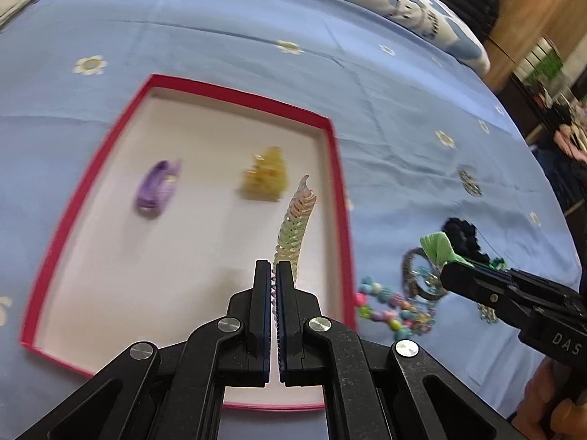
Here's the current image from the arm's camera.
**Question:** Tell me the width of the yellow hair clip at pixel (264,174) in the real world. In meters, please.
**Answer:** Close to 0.037 meters.

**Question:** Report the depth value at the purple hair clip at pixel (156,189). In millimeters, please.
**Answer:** About 209 millimeters from the camera.

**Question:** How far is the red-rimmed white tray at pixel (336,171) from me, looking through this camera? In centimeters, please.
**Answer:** Somewhere near 27.2 centimeters.

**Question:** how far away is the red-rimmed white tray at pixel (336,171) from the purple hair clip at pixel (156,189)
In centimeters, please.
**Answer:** Looks like 16.8 centimeters.

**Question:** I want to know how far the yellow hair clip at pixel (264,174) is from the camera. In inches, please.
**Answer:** Its depth is about 9.3 inches.

